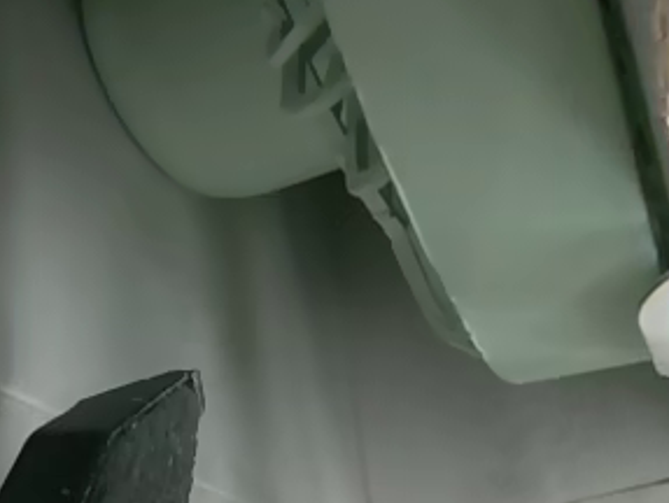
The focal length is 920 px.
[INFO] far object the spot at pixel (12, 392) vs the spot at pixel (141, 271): the spot at pixel (141, 271)
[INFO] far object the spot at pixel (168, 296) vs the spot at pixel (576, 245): the spot at pixel (168, 296)
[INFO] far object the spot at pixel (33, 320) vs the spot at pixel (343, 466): the spot at pixel (343, 466)
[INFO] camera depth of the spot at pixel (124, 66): 13.6 centimeters
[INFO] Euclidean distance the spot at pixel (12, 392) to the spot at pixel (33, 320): 1.1 centimeters
